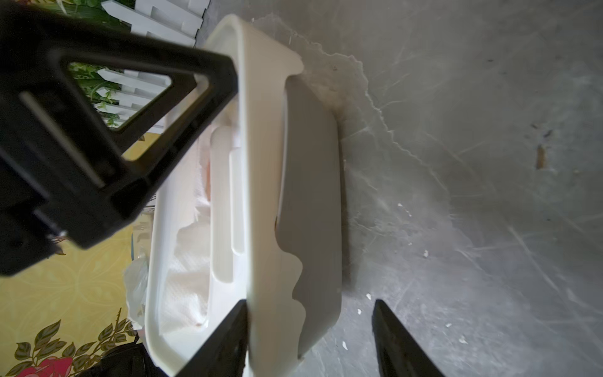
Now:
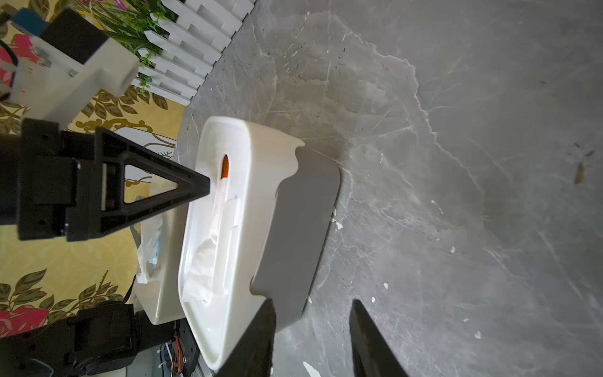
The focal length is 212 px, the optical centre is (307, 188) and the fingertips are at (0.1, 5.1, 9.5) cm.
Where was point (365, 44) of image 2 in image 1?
[311, 44]
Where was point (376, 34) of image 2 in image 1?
[319, 32]
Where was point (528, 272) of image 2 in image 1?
[502, 269]
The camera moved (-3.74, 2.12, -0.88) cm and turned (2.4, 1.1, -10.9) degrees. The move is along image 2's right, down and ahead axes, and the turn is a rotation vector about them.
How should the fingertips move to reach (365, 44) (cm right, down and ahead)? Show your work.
Same point in image 1: (311, 44)
Lens distortion: small
Corrected for the turn = (311, 44) rotated by (-2.4, -1.1, 10.9) degrees = (332, 60)
Disparity in x = 332 - 365 = -33 px
Pixels from centre = 332 - 307 = 25 px
Depth = (focal length × move right - pixels from centre × move ahead) / disparity = (212 × (-3.74) - 25 × (-0.88)) / (-33) = (-792.88 - (-22)) / (-33) = -770.88 / (-33) = 23.4 cm
Right of the camera ≈ 6.4 cm
Down from the camera ≈ -14.9 cm
Offset = (right, down, depth) - fingertips = (6.4, -14.9, 23.4) - (0.1, 5.1, 9.5) = (6.3, -20.0, 13.9) cm
Between the fingers? no
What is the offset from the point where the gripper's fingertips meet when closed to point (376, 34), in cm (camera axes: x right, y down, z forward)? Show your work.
Same point in image 1: (319, 32)
Lens distortion: small
Corrected for the turn = (319, 32) rotated by (-2.4, -1.1, 10.9) degrees = (342, 50)
Disparity in x = 342 - 376 = -34 px
Pixels from centre = 342 - 307 = 35 px
Depth = (focal length × move right - pixels from centre × move ahead) / disparity = (212 × (-3.74) - 35 × (-0.88)) / (-34) = (-792.88 - (-30.8)) / (-34) = -762.08 / (-34) = 22.4 cm
Right of the camera ≈ 7.2 cm
Down from the camera ≈ -15.3 cm
Offset = (right, down, depth) - fingertips = (7.2, -15.3, 22.4) - (0.1, 5.1, 9.5) = (7.1, -20.4, 12.9) cm
Between the fingers? no
